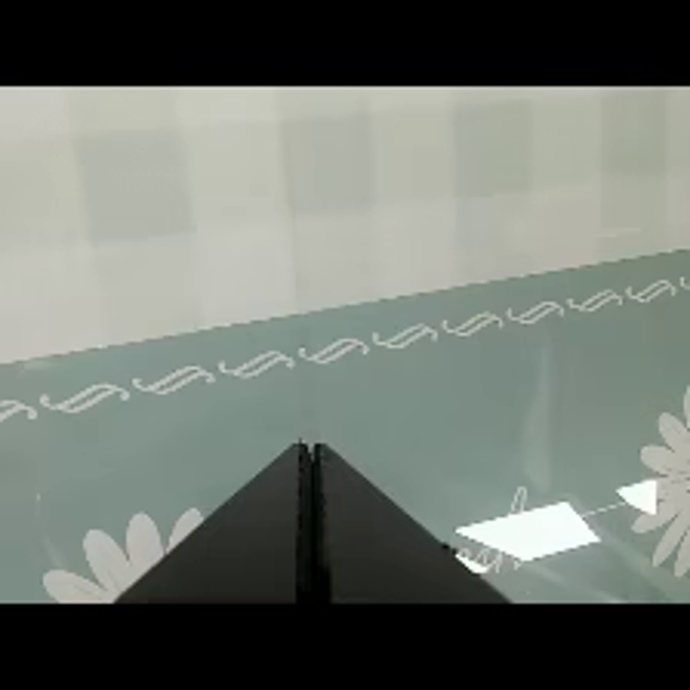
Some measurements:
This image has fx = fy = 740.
Question: The spot at x=565, y=485 — depth? Give it in mm.
Answer: approx. 382 millimetres

Question: The spot at x=386, y=269 — depth? Give it in mm.
Answer: approx. 320 millimetres

Question: The spot at x=355, y=365 — depth? Give it in mm.
Answer: approx. 325 millimetres

Question: The spot at x=183, y=405 — depth? Give it in mm.
Answer: approx. 300 millimetres

Question: The spot at x=47, y=207 — depth? Give it in mm.
Answer: approx. 266 millimetres

Question: The spot at x=454, y=512 — depth? Give it in mm.
Answer: approx. 361 millimetres

Question: How far is the spot at x=100, y=506 from me, looking through this camera? Give it in mm.
Answer: approx. 297 millimetres

Question: how far away is the spot at x=47, y=207 from the spot at x=386, y=269
Give it in mm.
Answer: approx. 138 millimetres

